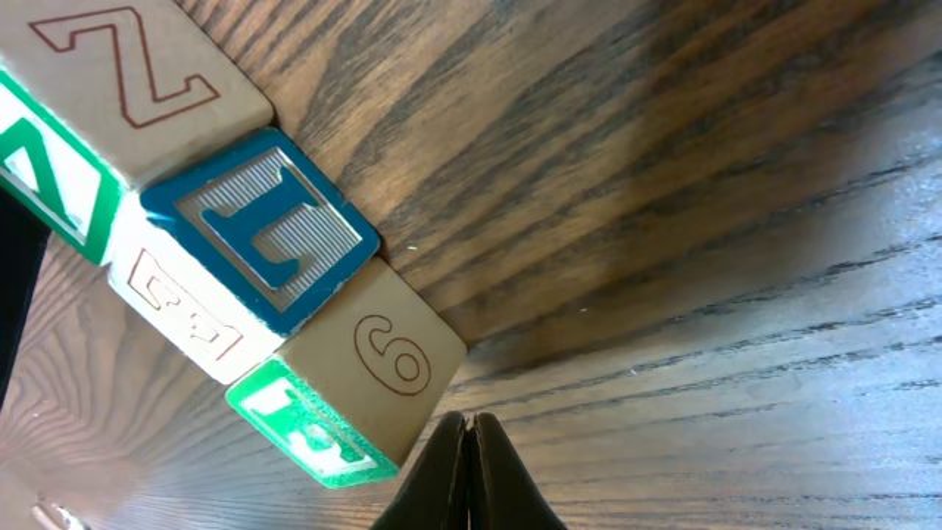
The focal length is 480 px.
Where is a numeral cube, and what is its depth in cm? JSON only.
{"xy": [246, 240], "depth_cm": 7.5}
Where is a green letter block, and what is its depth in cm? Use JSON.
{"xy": [283, 407], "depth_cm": 8.4}
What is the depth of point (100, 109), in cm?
6.6
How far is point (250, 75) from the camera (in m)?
0.084
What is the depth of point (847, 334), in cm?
6.8
